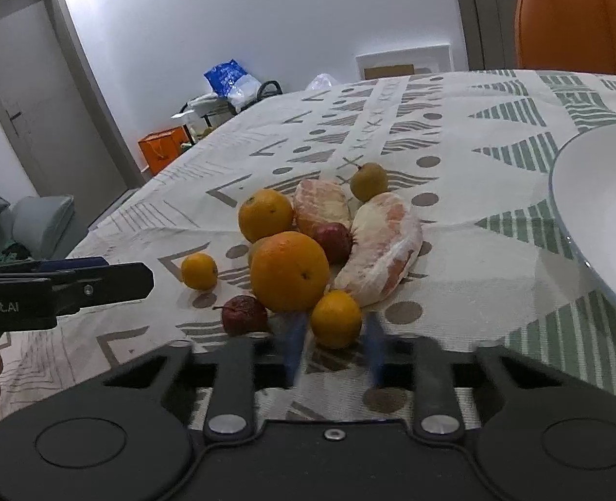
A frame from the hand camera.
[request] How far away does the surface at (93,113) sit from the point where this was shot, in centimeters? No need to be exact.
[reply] The camera is 226 cm from the surface at (93,113).
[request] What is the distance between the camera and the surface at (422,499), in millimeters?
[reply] Estimated at 40 mm.
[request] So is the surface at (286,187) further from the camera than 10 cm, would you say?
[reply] yes
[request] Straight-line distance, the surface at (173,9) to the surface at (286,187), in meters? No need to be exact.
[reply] Roughly 2.15 m.
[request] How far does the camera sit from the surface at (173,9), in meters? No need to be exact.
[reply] It's about 1.73 m away.
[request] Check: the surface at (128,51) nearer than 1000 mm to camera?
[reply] no
